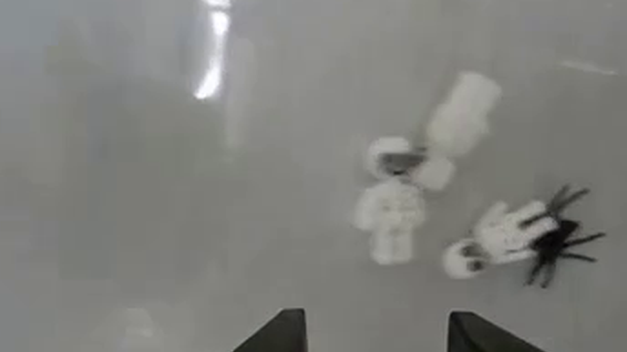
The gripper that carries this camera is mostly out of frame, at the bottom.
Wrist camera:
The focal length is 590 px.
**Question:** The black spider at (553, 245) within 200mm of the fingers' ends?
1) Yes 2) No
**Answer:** 1

